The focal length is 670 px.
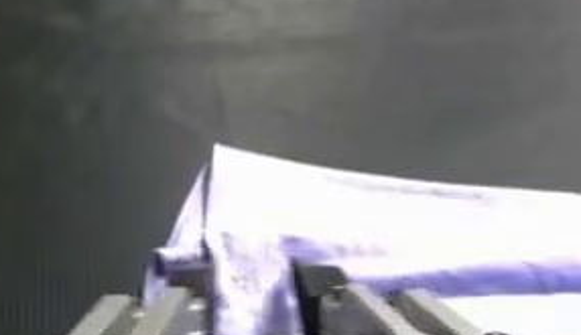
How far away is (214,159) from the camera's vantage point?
288mm

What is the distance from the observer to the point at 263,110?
326mm

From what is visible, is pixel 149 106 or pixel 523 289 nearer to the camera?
pixel 523 289

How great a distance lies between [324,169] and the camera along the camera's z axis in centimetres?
29.3

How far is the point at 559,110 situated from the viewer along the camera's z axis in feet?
1.151

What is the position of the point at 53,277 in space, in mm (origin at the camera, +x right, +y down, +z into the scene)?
(-87, 40, 242)

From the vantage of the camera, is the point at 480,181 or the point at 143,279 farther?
the point at 480,181

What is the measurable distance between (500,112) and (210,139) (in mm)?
148

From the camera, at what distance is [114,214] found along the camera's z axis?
0.877ft

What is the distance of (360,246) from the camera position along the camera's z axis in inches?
10.65

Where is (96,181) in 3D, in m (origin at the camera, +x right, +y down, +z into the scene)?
(-0.082, 0.006, 0.278)

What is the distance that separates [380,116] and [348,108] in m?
0.016

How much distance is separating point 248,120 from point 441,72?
0.115 m

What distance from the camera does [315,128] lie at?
320 millimetres

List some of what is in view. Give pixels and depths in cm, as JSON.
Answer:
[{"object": "shirt", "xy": [555, 273], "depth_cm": 26.7}]

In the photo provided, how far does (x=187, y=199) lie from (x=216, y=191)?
13 millimetres

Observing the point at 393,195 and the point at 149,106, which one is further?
the point at 149,106

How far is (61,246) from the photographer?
252 mm
